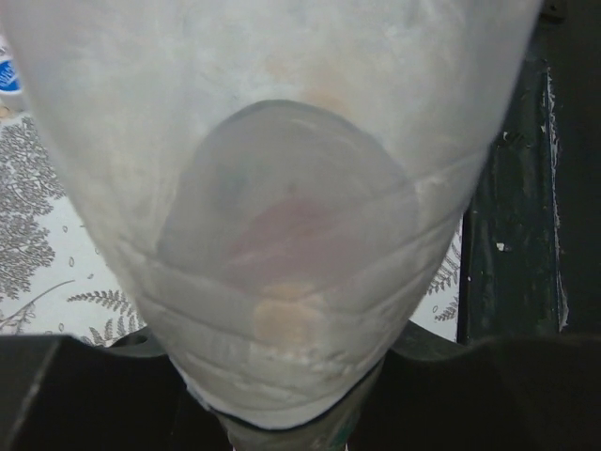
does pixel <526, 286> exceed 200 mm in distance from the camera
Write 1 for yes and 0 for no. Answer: 1
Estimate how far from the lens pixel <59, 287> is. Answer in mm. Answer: 211
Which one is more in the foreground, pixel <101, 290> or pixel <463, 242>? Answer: pixel <101, 290>
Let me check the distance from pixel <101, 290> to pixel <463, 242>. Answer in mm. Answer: 234
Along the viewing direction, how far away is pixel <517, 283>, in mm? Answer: 249
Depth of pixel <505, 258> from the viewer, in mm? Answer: 254
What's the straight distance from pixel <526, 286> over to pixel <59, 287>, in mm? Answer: 297
